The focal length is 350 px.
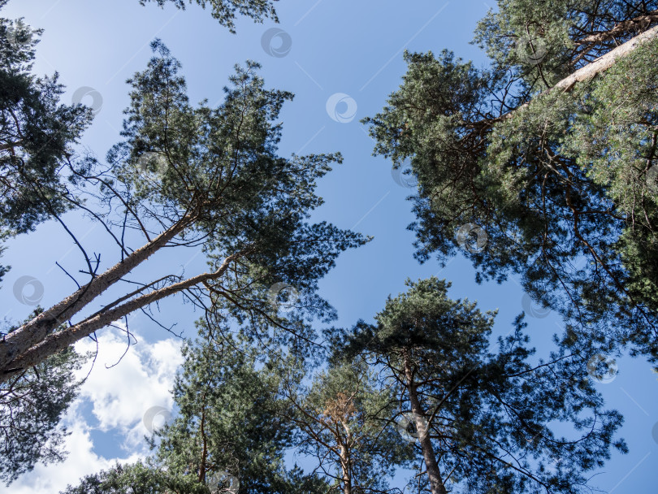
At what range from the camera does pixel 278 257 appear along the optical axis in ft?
27.2

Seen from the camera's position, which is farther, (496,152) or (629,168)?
(496,152)

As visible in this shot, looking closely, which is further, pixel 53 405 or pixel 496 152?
pixel 53 405

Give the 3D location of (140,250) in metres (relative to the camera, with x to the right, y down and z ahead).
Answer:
(-3.96, 0.08, 7.34)

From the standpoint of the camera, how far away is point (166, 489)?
6719mm

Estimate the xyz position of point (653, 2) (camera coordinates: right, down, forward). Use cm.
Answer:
(753, -568, 810)

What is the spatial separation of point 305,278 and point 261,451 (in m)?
4.46

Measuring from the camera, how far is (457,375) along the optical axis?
9.44m

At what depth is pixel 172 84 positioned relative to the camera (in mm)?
7688

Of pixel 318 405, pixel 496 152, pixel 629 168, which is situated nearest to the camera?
pixel 629 168

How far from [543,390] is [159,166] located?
10512mm

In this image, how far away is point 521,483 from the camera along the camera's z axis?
7.77m

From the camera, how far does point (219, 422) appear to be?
348 inches

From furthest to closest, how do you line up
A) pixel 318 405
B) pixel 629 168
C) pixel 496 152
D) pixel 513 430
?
pixel 318 405, pixel 513 430, pixel 496 152, pixel 629 168

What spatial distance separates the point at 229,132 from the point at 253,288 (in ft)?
12.3

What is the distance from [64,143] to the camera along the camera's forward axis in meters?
7.59

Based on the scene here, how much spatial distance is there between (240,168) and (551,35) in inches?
278

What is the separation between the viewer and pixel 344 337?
876 centimetres

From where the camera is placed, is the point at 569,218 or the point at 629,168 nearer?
the point at 629,168

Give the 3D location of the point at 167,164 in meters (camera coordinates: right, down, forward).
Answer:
(-3.66, -1.87, 7.93)

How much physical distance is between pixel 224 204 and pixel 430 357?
7429 mm

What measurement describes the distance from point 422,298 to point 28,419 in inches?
421

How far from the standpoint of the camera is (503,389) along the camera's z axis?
28.4 ft
